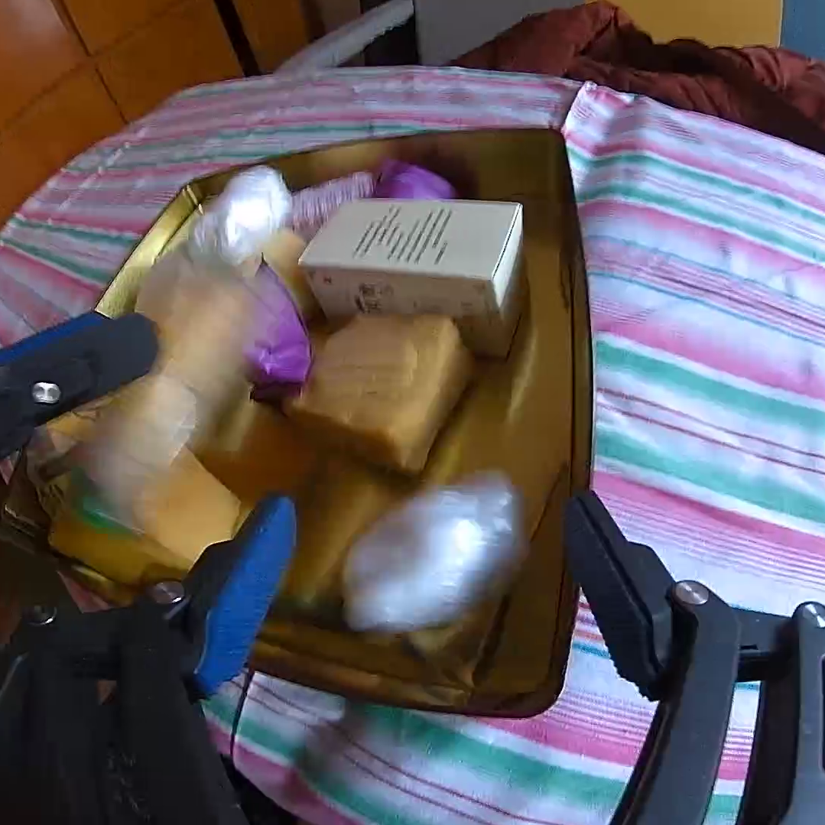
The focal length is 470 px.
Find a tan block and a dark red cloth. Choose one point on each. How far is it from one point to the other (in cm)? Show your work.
Tan block: pixel (384, 388), depth ≈ 18.0 cm
Dark red cloth: pixel (705, 65), depth ≈ 37.4 cm
Offset across the image ≈ 47.7 cm
Depth offset = 37.4 - 18.0 = 19.4 cm
Total distance = sqrt(offset across the image^2 + depth offset^2) = sqrt(47.7^2 + 19.4^2) = 51.5 cm
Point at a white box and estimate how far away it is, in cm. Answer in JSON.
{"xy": [423, 264], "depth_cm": 19.1}
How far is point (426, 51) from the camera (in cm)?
87.4
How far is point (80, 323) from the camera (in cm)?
10.2
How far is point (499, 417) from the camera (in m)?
0.208
